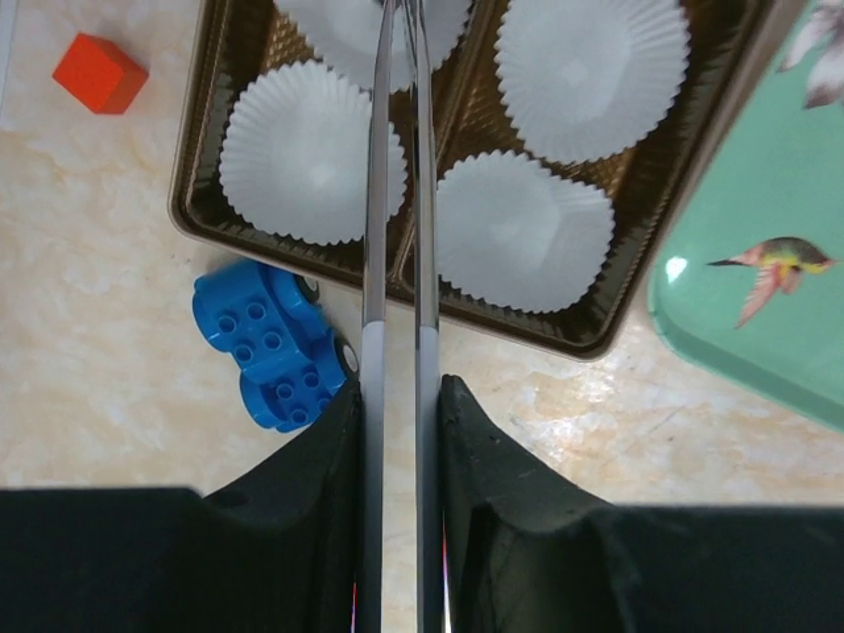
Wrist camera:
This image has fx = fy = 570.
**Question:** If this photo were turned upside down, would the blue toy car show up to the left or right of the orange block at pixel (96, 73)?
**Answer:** left

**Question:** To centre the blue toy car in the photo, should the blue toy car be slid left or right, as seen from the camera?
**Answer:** right

